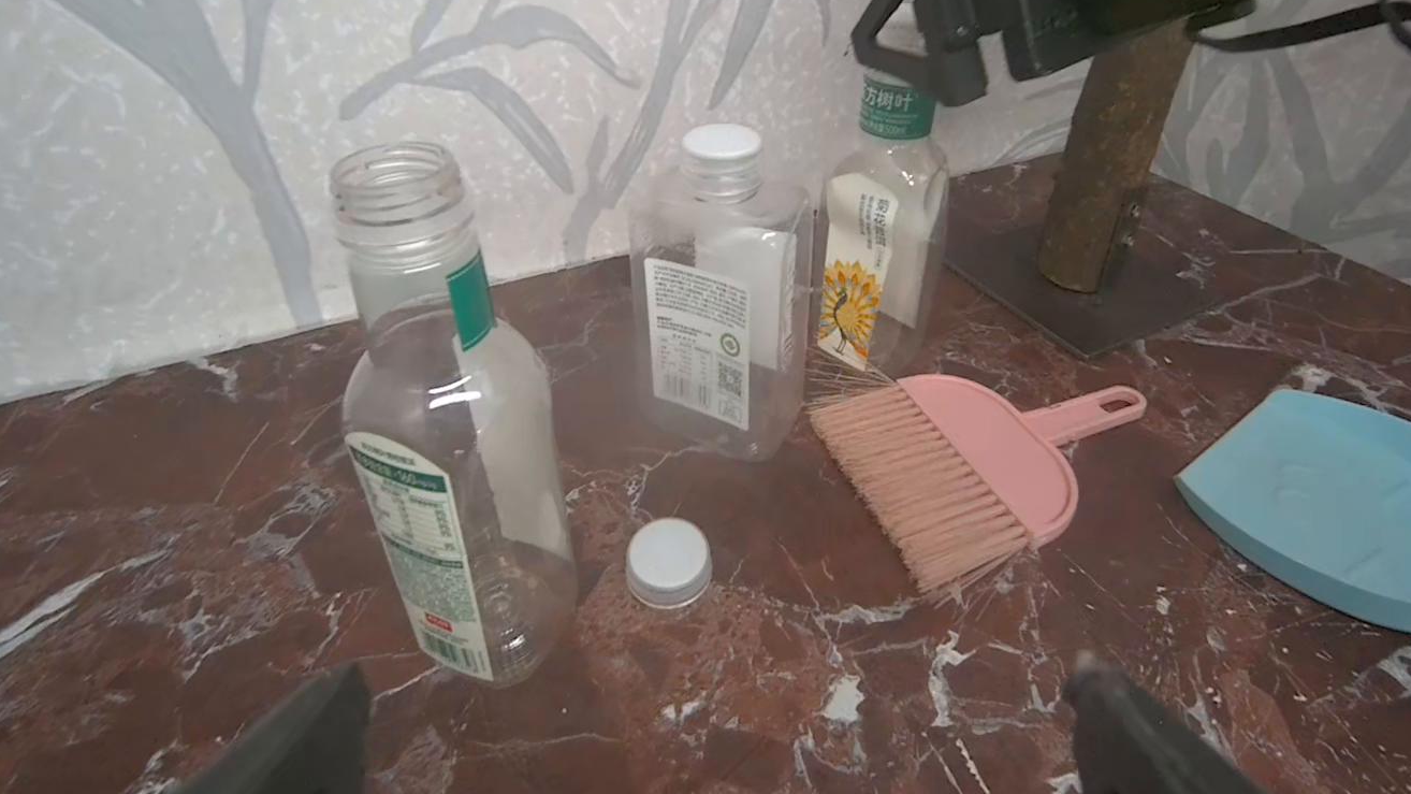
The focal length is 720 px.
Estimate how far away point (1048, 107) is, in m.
0.79
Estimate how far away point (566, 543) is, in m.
0.30
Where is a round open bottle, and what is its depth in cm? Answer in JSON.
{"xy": [455, 429], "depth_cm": 23.7}
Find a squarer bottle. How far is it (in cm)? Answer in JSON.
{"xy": [718, 329], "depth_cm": 36.7}
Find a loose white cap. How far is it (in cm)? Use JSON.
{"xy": [667, 563], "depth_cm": 33.6}
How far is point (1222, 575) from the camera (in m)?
0.34
